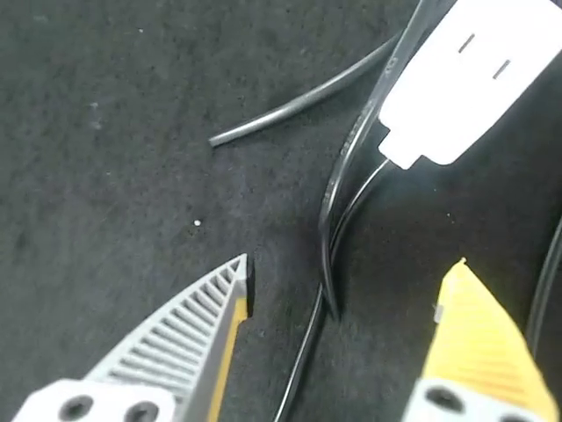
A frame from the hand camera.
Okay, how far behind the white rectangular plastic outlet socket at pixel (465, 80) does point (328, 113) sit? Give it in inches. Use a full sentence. The extra depth of point (328, 113) over the white rectangular plastic outlet socket at pixel (465, 80) is 1.0 inches.
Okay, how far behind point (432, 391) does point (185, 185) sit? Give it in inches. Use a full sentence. The extra depth of point (185, 185) over point (432, 391) is 3.1 inches.
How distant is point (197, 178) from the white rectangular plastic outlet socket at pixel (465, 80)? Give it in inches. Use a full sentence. Measured point to point, the white rectangular plastic outlet socket at pixel (465, 80) and point (197, 178) are 3.7 inches apart.
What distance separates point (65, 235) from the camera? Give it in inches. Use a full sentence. The camera is separated from point (65, 235) by 6.3 inches.
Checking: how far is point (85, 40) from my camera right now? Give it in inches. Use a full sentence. Point (85, 40) sits 5.9 inches from the camera.
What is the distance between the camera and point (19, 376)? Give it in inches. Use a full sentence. The distance from the camera to point (19, 376) is 6.7 inches.
